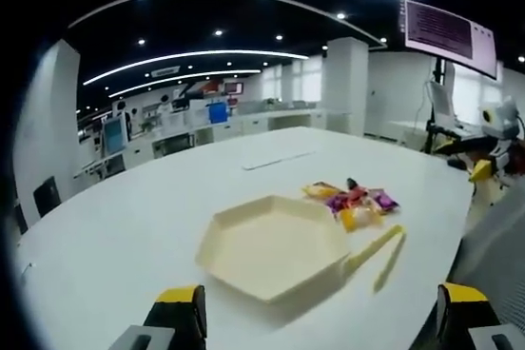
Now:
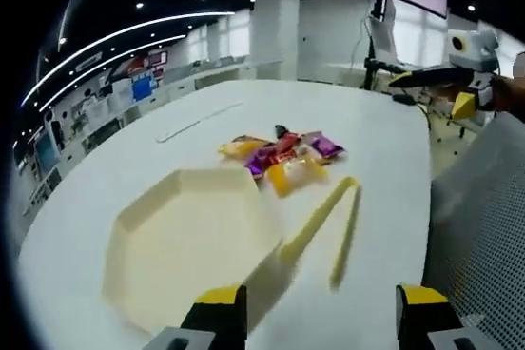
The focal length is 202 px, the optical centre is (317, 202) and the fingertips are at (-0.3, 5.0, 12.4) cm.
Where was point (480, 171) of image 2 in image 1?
[499, 230]
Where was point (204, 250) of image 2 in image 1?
[288, 253]
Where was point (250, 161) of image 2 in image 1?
[329, 202]
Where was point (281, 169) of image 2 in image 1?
[350, 212]
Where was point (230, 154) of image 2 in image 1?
[312, 194]
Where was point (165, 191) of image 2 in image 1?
[258, 208]
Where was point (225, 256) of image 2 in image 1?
[305, 259]
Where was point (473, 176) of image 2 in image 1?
[493, 234]
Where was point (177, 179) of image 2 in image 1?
[270, 201]
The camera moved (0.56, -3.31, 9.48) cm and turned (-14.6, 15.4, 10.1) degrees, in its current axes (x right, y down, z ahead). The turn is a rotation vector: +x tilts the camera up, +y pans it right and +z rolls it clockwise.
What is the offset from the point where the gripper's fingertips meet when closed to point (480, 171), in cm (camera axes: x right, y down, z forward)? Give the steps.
Same point in image 1: (499, 230)
Lens distortion: too large to triangulate
Estimated depth ≈ 19.1 cm
Right of the camera ≈ 20.8 cm
Down from the camera ≈ -3.9 cm
From the fingertips = (right, down, depth) - fingertips = (20.8, -3.9, 19.1) - (-0.3, 5.0, 12.4) = (21.1, -8.9, 6.7) cm
Would the fingertips close on that exact spot? no
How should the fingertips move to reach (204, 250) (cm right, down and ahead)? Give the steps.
Same point in image 1: (288, 253)
Lens distortion: too large to triangulate
Estimated depth ≈ 17.7 cm
Right of the camera ≈ -11.5 cm
Down from the camera ≈ 4.9 cm
From the fingertips = (right, down, depth) - fingertips = (-11.5, 4.9, 17.7) - (-0.3, 5.0, 12.4) = (-11.2, -0.1, 5.3) cm
Would the fingertips close on that exact spot? no
